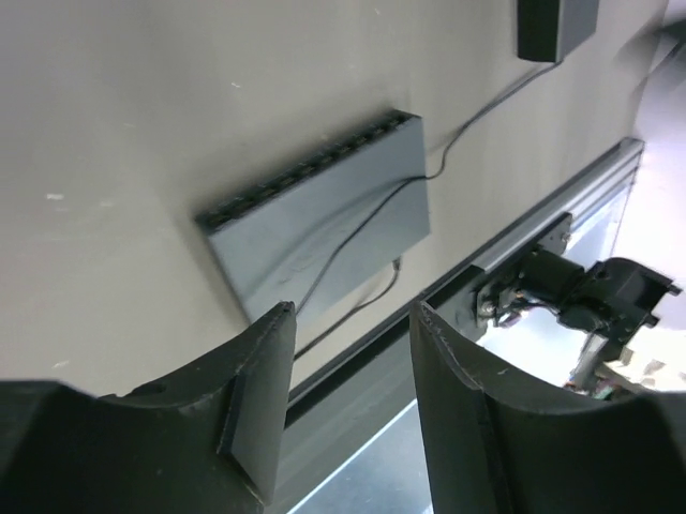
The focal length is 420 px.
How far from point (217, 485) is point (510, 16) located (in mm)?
375

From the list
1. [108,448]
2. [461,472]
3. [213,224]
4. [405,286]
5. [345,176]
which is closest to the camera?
[108,448]

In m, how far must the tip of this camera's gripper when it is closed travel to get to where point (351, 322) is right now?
0.22

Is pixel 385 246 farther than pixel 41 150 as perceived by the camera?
Yes

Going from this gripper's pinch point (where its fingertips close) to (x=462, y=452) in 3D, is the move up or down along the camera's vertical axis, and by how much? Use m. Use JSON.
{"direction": "down", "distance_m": 0.017}

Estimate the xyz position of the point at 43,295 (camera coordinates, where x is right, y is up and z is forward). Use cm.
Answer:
(-14.7, -1.8, 20.0)

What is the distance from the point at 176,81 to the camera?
19.7 centimetres

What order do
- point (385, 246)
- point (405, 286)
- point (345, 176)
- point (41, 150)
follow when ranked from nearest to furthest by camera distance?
1. point (41, 150)
2. point (345, 176)
3. point (385, 246)
4. point (405, 286)

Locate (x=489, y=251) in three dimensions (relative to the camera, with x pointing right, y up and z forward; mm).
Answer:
(158, 7, 470)

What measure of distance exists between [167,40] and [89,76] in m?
0.04

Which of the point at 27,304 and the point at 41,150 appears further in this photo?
the point at 27,304

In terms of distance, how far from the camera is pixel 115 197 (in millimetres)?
202

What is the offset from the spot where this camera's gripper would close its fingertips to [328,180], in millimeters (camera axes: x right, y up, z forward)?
(-13, 65, 101)

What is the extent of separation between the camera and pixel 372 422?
1.501 ft

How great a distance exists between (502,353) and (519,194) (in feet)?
0.91

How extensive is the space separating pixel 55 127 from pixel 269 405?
15.5 centimetres

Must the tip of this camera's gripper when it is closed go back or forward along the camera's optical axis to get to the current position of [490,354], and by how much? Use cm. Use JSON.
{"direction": "back", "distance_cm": 5.3}

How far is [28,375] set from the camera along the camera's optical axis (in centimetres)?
21.1

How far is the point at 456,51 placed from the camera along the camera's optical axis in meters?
0.30

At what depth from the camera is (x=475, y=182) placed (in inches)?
15.54

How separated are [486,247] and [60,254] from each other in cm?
39.3

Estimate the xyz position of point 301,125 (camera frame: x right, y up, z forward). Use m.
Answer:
(-0.028, 0.079, 0.250)

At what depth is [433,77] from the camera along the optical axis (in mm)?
302

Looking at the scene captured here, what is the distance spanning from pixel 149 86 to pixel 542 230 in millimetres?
480

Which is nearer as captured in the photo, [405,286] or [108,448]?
[108,448]

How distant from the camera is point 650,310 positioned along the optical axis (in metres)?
0.42

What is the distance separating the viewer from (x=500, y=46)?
33.3 cm
